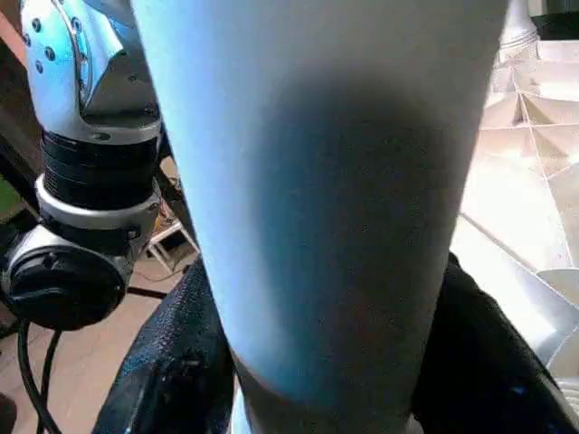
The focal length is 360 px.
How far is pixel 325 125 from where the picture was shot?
4.0 centimetres

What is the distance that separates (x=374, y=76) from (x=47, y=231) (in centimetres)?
28.1

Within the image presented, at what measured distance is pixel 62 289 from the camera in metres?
0.252

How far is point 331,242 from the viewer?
0.159ft

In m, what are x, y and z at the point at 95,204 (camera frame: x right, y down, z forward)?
(-0.134, -0.011, 0.244)

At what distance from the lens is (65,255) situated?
250 mm

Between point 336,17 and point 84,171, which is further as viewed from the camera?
point 84,171

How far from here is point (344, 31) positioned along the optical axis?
35mm

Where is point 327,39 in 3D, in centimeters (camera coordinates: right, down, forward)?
(0.4, -1.8, 3.5)

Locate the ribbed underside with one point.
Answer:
(520, 163)

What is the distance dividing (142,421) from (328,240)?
0.041 meters

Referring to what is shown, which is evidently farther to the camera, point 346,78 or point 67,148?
point 67,148

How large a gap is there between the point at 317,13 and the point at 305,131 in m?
0.012

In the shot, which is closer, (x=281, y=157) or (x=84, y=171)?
(x=281, y=157)

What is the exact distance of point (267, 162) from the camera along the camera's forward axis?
0.043 metres

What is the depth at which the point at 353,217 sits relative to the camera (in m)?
0.046

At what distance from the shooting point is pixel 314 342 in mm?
59
